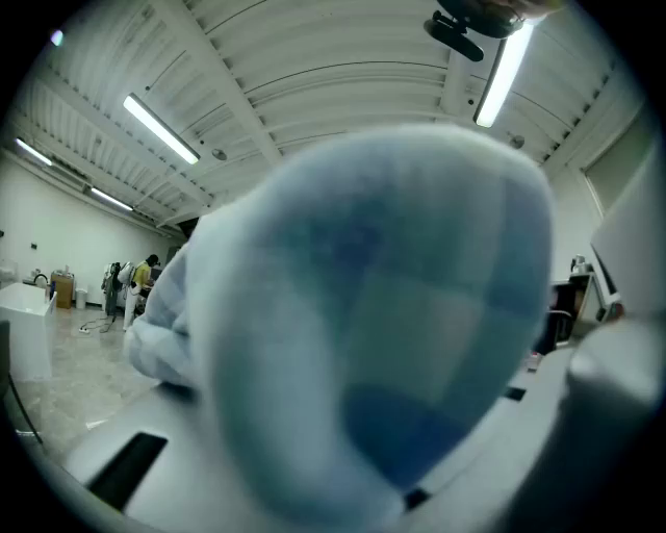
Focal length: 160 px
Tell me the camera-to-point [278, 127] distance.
~4.6 ft
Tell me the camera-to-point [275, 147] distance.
~5.4 ft
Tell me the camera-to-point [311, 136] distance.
~5.1 ft
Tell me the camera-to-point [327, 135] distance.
~5.0 ft
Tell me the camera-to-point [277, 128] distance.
~4.7 ft
